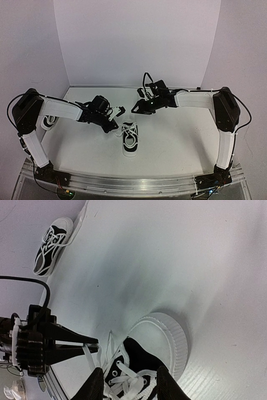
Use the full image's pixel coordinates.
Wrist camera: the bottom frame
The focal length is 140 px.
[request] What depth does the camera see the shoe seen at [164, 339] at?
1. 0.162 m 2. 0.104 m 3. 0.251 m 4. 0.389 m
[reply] 1.
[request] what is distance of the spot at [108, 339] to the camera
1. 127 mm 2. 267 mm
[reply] 2.
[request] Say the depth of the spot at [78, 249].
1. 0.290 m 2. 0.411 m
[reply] 2.
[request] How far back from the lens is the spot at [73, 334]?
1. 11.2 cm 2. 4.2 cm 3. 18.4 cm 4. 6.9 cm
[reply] 3.
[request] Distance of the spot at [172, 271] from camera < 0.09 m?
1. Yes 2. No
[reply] 2.
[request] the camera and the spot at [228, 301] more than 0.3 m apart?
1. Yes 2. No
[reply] 2.
